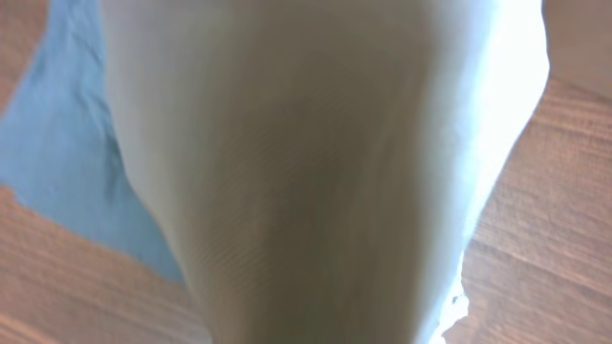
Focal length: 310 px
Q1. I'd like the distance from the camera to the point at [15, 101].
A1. Around 24.1cm.

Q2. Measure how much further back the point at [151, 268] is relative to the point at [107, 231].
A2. by 3.5cm

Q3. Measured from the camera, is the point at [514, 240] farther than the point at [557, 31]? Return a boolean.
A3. True

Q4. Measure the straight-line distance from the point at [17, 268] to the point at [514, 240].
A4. Roughly 42.2cm in a straight line.

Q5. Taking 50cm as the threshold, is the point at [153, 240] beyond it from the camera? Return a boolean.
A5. False

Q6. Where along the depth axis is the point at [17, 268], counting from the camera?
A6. 25.7cm or so.

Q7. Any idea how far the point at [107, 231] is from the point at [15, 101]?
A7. Estimated: 13.0cm.

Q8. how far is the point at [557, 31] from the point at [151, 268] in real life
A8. I'd say 37.1cm.

